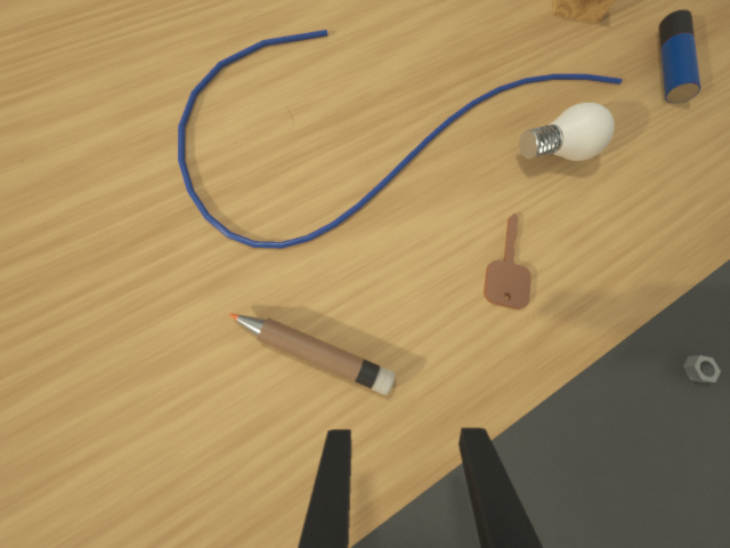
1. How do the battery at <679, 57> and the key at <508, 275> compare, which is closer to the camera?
the key
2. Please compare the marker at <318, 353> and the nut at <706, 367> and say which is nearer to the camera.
the marker
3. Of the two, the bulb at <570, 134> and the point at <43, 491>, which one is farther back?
the bulb at <570, 134>
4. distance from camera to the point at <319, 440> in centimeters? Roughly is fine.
approx. 17 cm
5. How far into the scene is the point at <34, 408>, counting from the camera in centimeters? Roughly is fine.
approx. 16 cm
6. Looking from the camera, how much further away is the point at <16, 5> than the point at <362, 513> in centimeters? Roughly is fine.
approx. 6 cm
